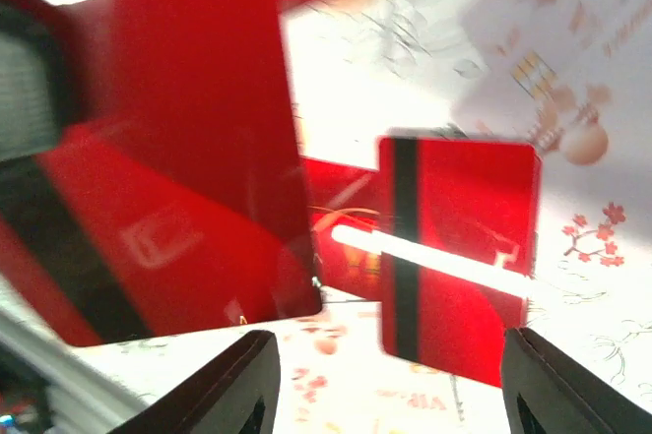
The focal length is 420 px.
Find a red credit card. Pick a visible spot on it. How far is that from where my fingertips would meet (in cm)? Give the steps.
Where the fingertips would meet: at (395, 351), depth ≈ 9.5 cm
Red credit card: at (459, 185), depth ≈ 14.1 cm
Forward = object depth - fingertip depth = 14.1 - 9.5 = 4.6 cm
Right of the fingertips ≈ 2.2 cm
Down from the fingertips ≈ -3.9 cm
Straight-line distance = √(forward² + right² + down²) = √(4.6² + 2.2² + (-3.9)²) = 6.4 cm
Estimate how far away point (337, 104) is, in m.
0.155
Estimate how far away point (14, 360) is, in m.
0.355
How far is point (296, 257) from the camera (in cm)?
17.9
